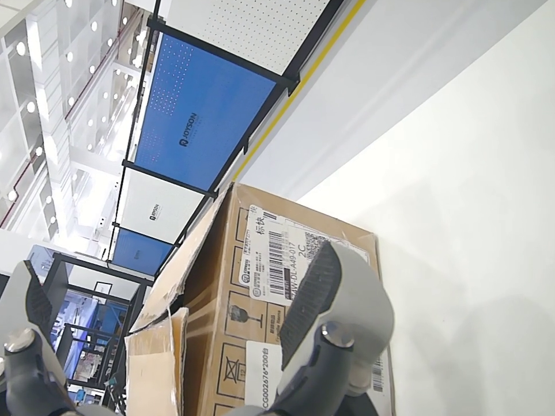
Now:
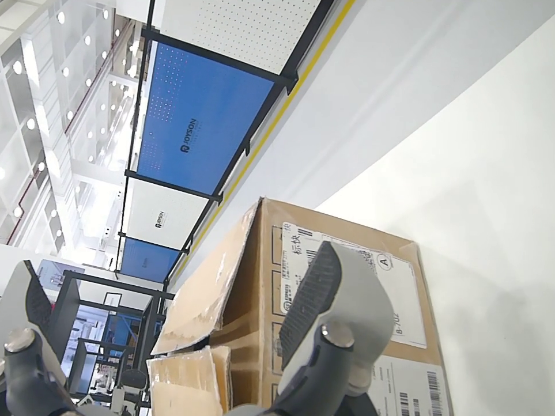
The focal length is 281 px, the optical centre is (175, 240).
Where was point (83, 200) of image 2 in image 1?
[80, 189]
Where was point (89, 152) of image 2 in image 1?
[88, 140]
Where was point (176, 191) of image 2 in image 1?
[172, 185]
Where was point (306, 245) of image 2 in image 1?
[270, 227]
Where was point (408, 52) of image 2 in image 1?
[406, 62]
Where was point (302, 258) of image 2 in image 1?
[264, 238]
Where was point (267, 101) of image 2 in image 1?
[267, 101]
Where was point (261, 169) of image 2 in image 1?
[257, 168]
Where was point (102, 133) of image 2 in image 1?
[103, 122]
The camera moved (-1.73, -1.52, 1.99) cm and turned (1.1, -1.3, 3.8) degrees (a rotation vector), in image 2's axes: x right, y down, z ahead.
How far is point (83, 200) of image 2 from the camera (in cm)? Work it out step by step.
Match in image 1: (80, 189)
Lens distortion: small
Corrected for the turn = (80, 189) rotated by (-1.1, 1.3, -3.8) degrees = (84, 201)
Disparity in x = 84 - 83 = 1 px, too small to triangulate
Depth by eye ~ 680.0 cm
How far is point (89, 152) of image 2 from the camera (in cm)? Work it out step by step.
Match in image 1: (88, 140)
Lens distortion: small
Corrected for the turn = (88, 140) rotated by (-1.1, 1.3, -3.8) degrees = (89, 152)
Disparity in x = 89 - 89 = 0 px, too small to triangulate
Depth by eye ~ 696.1 cm
